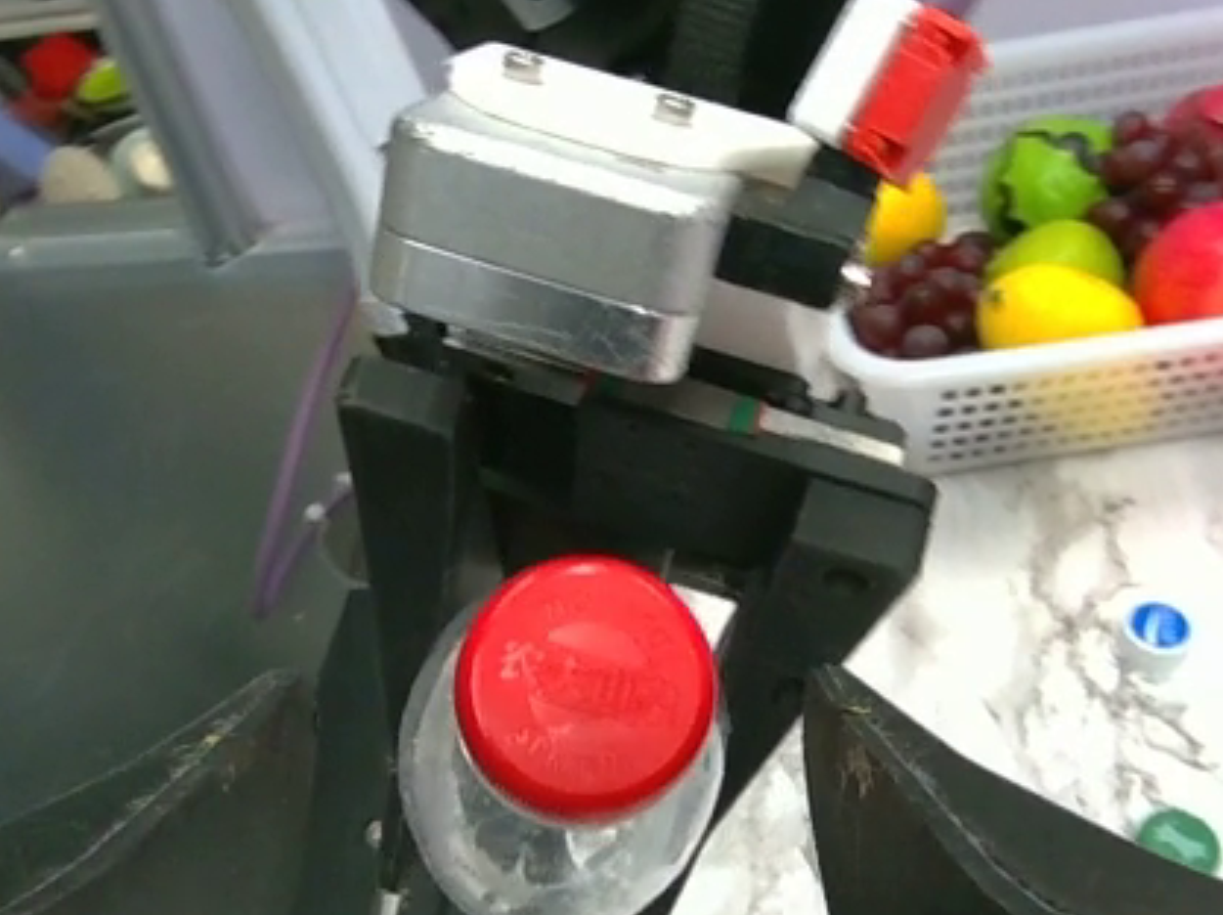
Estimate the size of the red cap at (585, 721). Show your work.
True size ≈ 3.0 cm
Endpoints: (585, 558), (585, 816)
Size in the image = 816 - 558 = 258 px
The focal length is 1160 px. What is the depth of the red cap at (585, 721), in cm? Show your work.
Distance = focal length × true size / size in the image = 1160 × 3.0 / 258 = 13.5 cm
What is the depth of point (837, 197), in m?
0.14
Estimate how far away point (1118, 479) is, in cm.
56.5
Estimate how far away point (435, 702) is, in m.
0.20
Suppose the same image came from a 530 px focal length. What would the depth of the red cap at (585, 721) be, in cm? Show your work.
Distance = focal length × true size / size in the image = 530 × 3.0 / 258 = 6.2 cm
